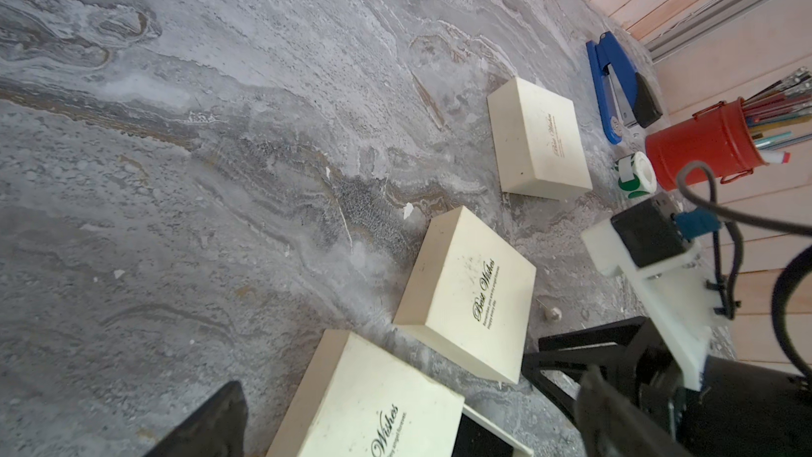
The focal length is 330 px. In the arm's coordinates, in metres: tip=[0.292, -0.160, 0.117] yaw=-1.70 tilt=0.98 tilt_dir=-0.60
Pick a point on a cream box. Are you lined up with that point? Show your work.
Cream box: pixel (378, 431)
Going straight down, the gripper lands at: (320, 369)
Gap right in the image ≈ 0.026 m
Gap up in the image ≈ -0.025 m
Image right, in the arm's axes = (cos(yaw), sin(yaw)) = (cos(-1.70), sin(-1.70)) = (-0.129, -0.992)
Image up, in the arm's axes = (-sin(yaw), cos(yaw)) = (0.992, -0.129)
Move = gap right * image right + gap up * image up = 0.026 * (-0.129, -0.992) + (-0.025) * (0.992, -0.129) = (-0.028, -0.023) m
Goal = tip + move = (0.292, -0.160) + (-0.028, -0.023) = (0.264, -0.183) m
Distance to move = sqrt((-0.028)^2 + (-0.023)^2) = 0.036 m
Lined up (within 0.02 m)? 0.036 >= 0.02, so no
